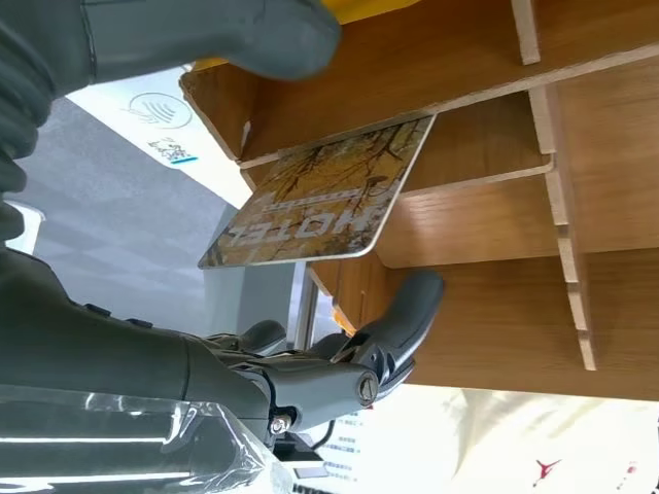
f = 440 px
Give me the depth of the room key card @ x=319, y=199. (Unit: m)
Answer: 0.115
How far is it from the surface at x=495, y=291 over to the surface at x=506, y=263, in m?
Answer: 0.015
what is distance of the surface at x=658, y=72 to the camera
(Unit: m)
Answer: 0.136
